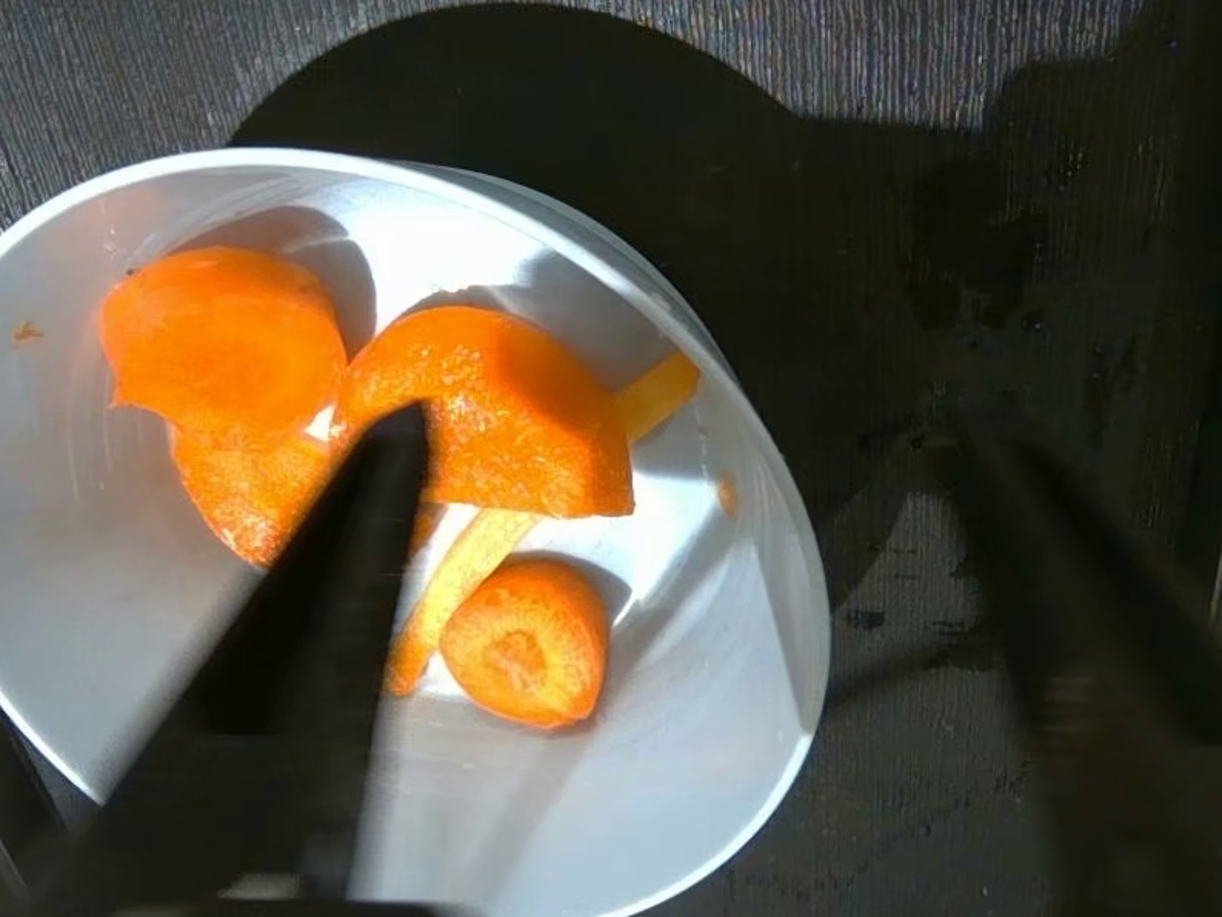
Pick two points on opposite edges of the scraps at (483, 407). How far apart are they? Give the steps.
Actual span ~ 4.2 cm
Endpoints: (343, 388), (627, 427)
Span in pixels = sqrt((627 - 343)**2 + (427 - 388)**2) = 287 px
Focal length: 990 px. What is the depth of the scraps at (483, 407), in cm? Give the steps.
Depth = focal length * actual span / span in pixels = 990 * 4.2 / 287 = 14.5 cm
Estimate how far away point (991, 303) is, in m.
0.143
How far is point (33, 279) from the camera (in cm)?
11.9
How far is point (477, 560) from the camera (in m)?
0.163
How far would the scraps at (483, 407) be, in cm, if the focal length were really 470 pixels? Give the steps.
Depth = focal length * actual span / span in pixels = 470 * 4.2 / 287 = 6.9 cm
